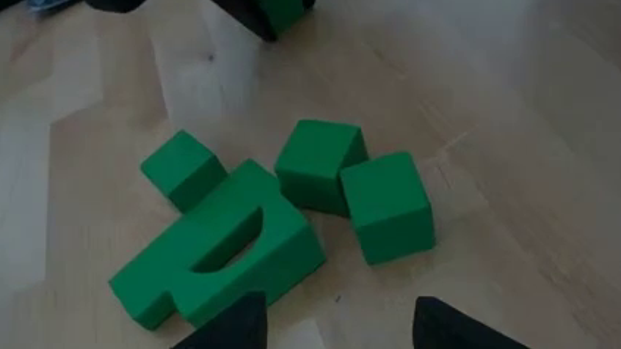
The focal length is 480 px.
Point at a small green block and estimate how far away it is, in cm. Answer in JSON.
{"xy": [184, 170], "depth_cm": 22.3}
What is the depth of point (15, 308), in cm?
24.9
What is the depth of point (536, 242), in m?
0.187
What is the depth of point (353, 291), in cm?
19.8
